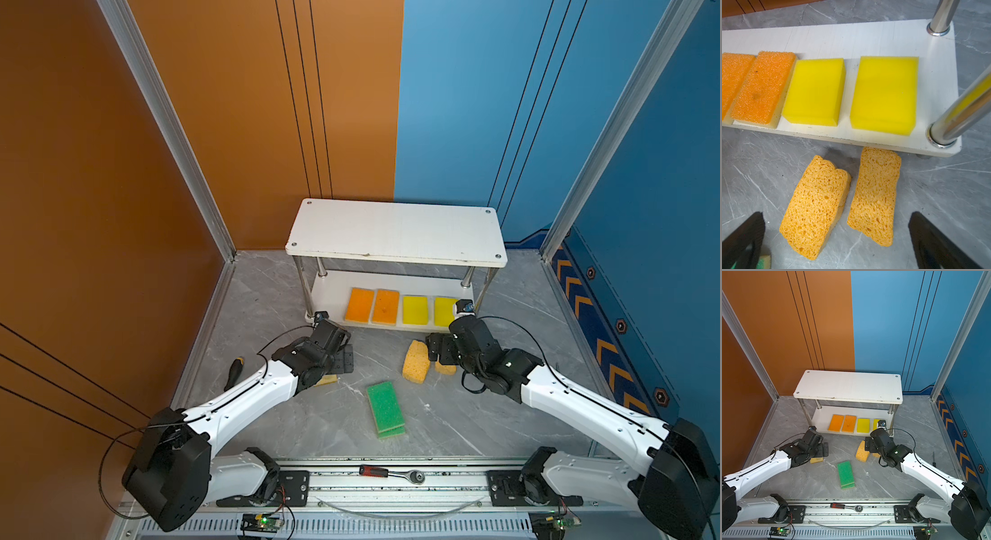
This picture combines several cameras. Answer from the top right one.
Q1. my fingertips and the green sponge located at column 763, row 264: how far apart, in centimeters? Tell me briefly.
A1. Roughly 19.7cm.

